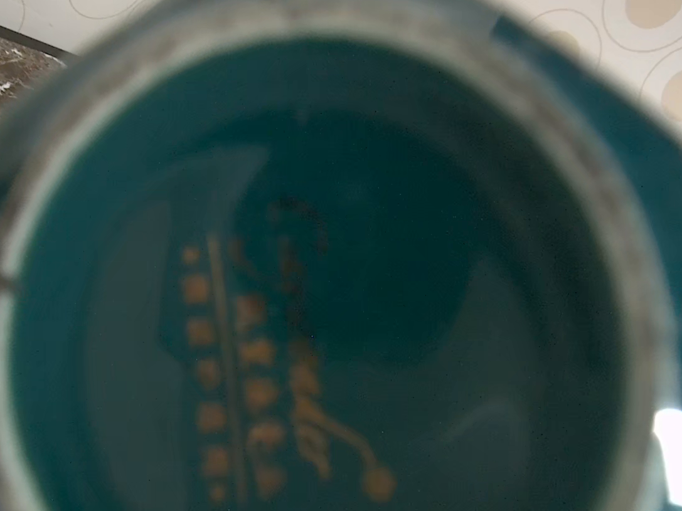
Which object lies further away from the lens, the spot at (639, 431) or the spot at (0, 13)?
=> The spot at (0, 13) is further away.
Determine whether the spot at (659, 3) is positioned at a distance of less than 40 cm from the camera.
=> no
What's the distance to the spot at (664, 421) from the camera position? Use cm. Roughly is fine.
=> About 9 cm.
Checking: how far is the spot at (659, 3) from the spot at (664, 421)? Use cm. Roughly is fine.
=> 65 cm or so.
If you stretched a string from the spot at (0, 13) straight to the spot at (639, 431), how long would it be? Use cm. Roughly is fine.
=> It comes to 66 cm.
What distance is the spot at (648, 389) from the camera at? Use cm. Roughly is fine.
=> 8 cm from the camera.
